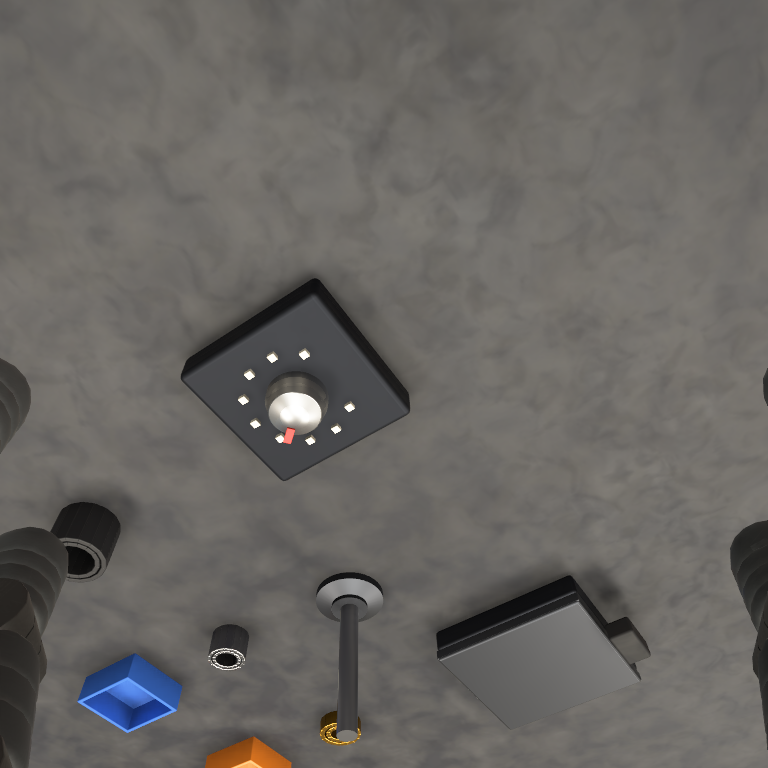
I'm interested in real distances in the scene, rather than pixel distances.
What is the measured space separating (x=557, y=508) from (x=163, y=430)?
1.188ft

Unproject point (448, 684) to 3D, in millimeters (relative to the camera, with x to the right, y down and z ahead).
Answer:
(74, 344, 807)

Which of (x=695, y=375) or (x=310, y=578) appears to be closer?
(x=695, y=375)

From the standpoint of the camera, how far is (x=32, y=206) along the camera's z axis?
487mm

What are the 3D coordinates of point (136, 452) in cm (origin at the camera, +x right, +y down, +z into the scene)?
(-21.4, 5.9, 60.9)

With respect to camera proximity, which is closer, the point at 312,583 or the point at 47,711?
the point at 312,583

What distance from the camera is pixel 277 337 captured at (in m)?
0.515

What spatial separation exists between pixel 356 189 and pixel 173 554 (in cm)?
40.0

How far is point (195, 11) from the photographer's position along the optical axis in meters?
0.423

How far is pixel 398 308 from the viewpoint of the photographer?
21.17 inches

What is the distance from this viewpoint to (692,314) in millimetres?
547

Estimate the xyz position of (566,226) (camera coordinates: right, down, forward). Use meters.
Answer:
(0.131, -0.113, 0.505)

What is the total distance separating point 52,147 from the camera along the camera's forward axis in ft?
1.527

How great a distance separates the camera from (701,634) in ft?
2.519

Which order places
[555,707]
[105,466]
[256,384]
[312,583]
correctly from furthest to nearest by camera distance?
[555,707]
[312,583]
[105,466]
[256,384]

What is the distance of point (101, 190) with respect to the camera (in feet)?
1.581

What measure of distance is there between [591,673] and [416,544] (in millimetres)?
248

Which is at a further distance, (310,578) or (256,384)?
(310,578)

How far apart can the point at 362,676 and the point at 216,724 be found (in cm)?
19.6

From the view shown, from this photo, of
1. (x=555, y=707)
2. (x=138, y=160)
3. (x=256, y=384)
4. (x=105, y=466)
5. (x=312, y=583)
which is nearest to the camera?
(x=138, y=160)

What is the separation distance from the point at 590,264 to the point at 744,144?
0.410 ft

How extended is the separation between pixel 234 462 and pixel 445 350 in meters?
0.212

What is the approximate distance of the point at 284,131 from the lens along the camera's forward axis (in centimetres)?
46.3
